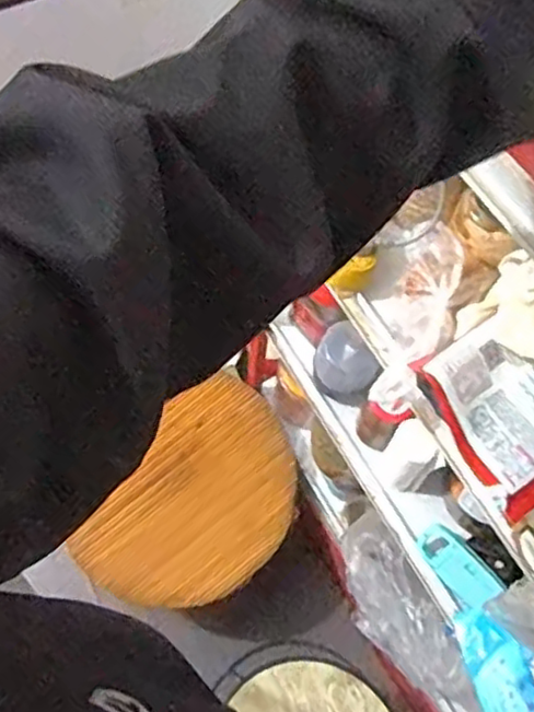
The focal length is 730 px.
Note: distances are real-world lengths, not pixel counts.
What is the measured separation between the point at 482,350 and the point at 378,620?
59.5cm

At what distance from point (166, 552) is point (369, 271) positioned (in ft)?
2.224

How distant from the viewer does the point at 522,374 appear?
67.4 centimetres

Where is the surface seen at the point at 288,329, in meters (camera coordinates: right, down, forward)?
(0.031, -0.043, 1.087)

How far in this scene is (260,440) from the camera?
1277 mm

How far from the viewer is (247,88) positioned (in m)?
0.238

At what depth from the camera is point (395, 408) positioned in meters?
0.917

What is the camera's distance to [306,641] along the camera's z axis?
1.374m

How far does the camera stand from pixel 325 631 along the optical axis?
54.24 inches

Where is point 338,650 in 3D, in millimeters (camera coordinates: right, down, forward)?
(128, 525, 1376)

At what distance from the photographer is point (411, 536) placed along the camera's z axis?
3.253ft

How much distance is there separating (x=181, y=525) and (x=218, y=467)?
11.3cm

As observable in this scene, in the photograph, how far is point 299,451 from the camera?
4.377 feet

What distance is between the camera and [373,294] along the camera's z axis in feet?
2.466

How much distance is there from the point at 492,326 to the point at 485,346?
0.070ft

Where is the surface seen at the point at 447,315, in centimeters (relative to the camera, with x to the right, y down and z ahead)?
(17.1, -4.1, 69.8)
